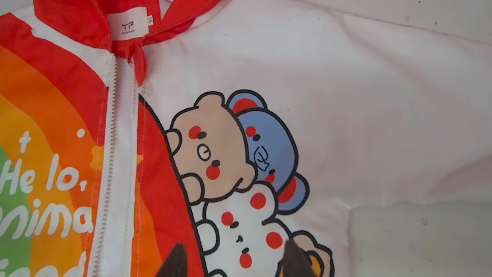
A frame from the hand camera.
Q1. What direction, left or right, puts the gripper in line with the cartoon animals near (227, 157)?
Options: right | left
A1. left

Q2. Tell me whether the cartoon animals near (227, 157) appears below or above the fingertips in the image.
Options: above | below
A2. above

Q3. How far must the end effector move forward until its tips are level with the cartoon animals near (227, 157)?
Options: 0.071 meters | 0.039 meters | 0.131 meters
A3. 0.131 meters

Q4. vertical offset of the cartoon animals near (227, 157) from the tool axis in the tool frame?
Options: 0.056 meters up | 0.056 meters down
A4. 0.056 meters down

